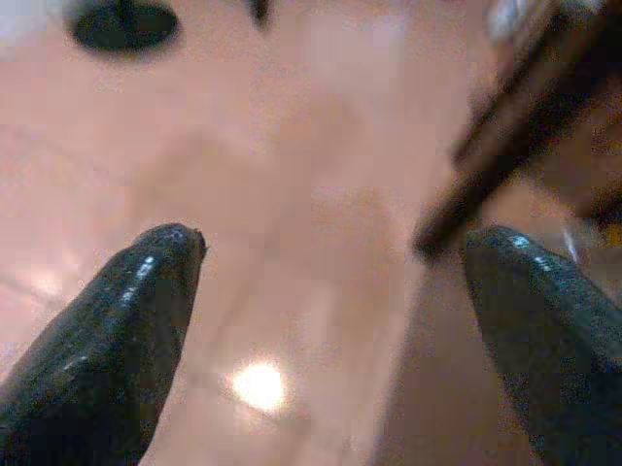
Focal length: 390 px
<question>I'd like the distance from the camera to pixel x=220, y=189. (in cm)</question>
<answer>90.8 centimetres</answer>
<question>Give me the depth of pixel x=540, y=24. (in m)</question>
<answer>0.823 metres</answer>
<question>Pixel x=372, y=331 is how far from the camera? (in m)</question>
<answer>0.800 metres</answer>
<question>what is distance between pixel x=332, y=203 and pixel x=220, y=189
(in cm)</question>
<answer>26.3 centimetres</answer>
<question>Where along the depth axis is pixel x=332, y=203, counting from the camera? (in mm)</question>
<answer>933 millimetres</answer>
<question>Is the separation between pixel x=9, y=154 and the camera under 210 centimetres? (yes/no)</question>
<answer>yes</answer>
